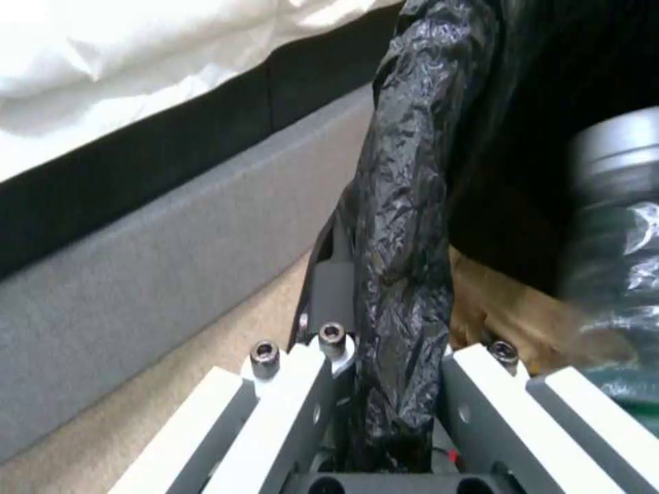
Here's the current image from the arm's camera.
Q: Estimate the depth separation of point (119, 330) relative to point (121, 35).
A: about 14.1 centimeters
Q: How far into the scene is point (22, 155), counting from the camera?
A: about 26.1 centimeters
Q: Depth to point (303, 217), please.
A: about 61.5 centimeters
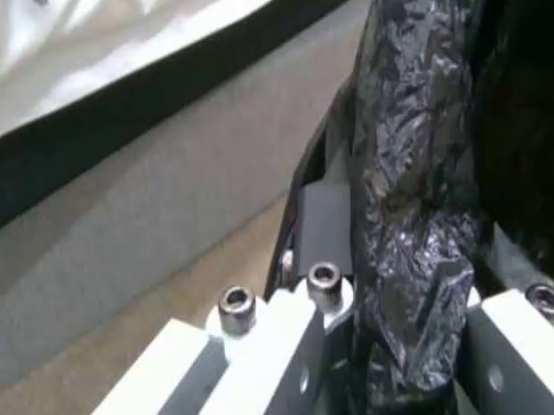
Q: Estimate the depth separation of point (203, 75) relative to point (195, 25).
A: about 9.3 centimeters
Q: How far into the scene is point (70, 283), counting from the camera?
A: about 49.3 centimeters
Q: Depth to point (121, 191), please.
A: about 47.9 centimeters
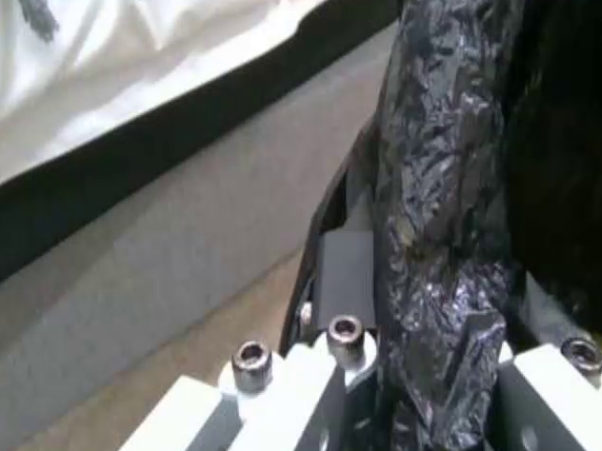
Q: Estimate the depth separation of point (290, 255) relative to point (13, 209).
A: about 30.1 centimeters
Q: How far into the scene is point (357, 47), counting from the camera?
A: about 60.8 centimeters
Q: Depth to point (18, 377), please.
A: about 46.3 centimeters
